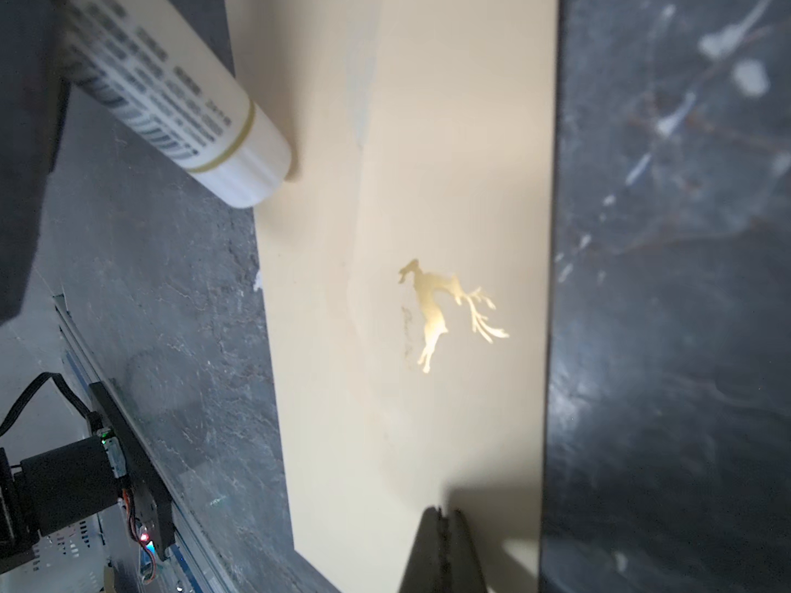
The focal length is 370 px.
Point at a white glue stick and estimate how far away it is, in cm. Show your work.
Pixel: (138, 58)
Endpoints: (128, 126), (212, 53)
Size in pixels = √((212 − 128)² + (126 − 53)²) = 111 px
Physical size ≈ 2.3 cm
Depth = focal length × physical size ÷ size in pixels = 370 × 2.3 ÷ 111 = 7.7 cm
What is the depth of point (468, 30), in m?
0.069
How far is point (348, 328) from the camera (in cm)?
10.8
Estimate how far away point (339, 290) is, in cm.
10.7
